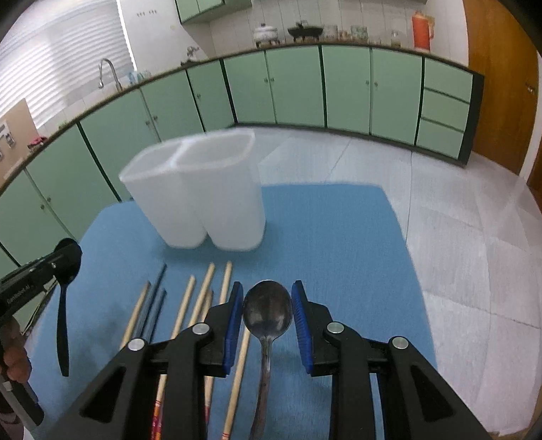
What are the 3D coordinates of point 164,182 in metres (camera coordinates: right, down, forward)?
(-0.101, -0.037, 0.188)

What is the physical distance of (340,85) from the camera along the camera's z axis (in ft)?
4.314

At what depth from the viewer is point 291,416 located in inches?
4.74

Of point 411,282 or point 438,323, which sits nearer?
point 411,282

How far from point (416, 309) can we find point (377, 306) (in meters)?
0.044

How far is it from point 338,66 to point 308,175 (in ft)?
2.874

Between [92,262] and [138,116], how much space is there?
4.299ft

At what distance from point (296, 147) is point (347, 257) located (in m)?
1.433

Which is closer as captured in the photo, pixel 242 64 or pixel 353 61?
pixel 353 61

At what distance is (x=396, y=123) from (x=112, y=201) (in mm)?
2062

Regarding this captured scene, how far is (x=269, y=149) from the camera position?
155.9cm

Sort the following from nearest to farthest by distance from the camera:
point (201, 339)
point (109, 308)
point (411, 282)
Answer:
point (201, 339)
point (411, 282)
point (109, 308)

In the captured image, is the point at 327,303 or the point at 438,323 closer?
the point at 327,303

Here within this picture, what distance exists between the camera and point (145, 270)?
9.95 inches

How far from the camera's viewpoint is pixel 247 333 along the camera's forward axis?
181 millimetres

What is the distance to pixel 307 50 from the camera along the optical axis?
4.015 feet

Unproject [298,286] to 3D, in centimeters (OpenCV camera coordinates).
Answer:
(1.4, 3.4, 10.7)

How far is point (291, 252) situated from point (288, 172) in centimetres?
110.2

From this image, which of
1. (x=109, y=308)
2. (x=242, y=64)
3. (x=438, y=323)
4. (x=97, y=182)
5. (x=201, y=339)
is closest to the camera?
(x=201, y=339)

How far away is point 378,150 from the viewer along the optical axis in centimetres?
138.5

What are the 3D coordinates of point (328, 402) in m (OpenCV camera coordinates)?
(0.047, 0.146, 0.125)

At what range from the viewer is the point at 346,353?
0.191ft

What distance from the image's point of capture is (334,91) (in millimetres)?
1373
